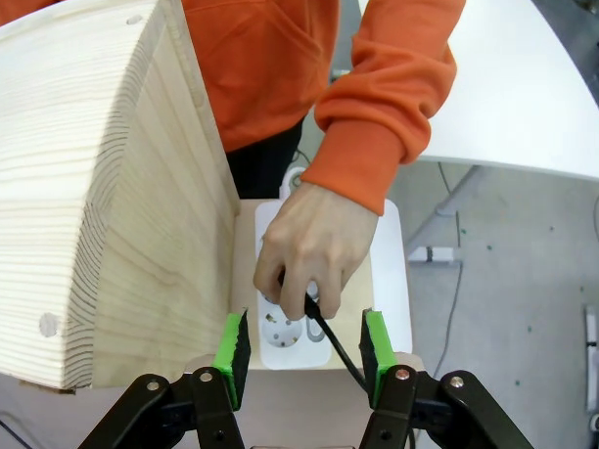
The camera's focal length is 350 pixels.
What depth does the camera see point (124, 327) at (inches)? ~5.3 in
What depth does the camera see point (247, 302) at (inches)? ~15.0 in
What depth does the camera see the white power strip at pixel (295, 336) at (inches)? ~13.0 in
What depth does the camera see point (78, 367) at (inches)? ~3.7 in
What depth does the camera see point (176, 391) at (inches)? ~3.9 in
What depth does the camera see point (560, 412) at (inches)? ~44.3 in
